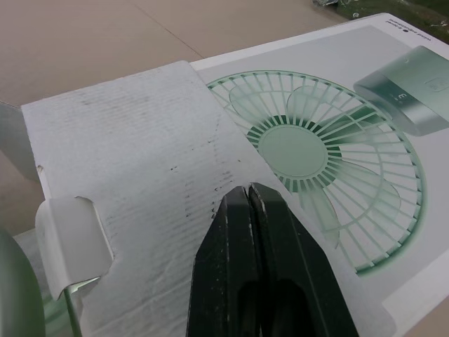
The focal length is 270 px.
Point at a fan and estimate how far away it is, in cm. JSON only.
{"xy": [351, 170], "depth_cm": 11.5}
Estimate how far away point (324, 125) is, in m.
0.127
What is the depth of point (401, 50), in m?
0.179
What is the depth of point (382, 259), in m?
0.095
